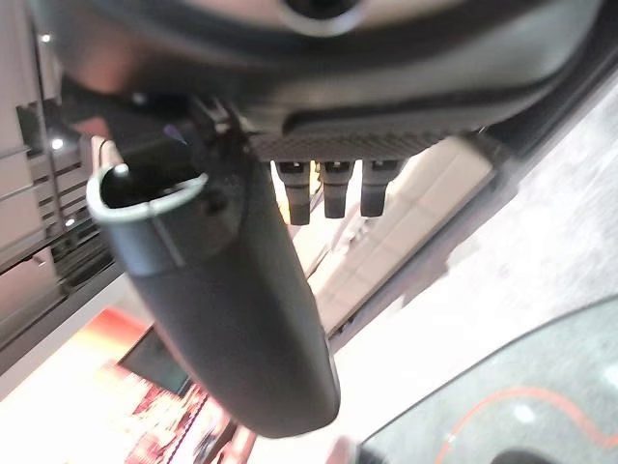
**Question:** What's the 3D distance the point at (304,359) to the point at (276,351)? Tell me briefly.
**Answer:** The distance separating the point at (304,359) and the point at (276,351) is roughly 1.0 centimeters.

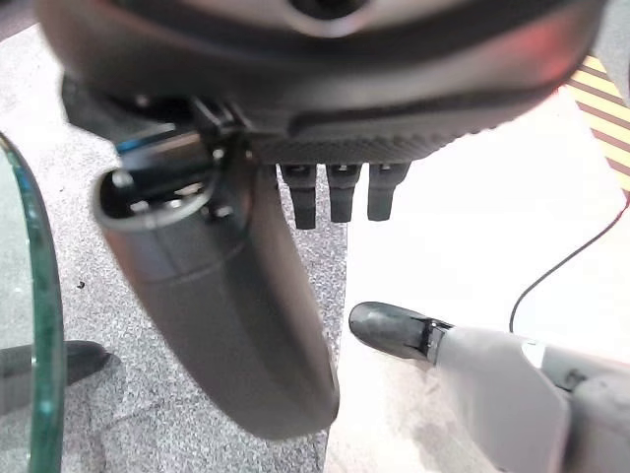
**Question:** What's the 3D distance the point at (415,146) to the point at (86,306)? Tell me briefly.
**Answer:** The distance separating the point at (415,146) and the point at (86,306) is roughly 74.3 centimeters.

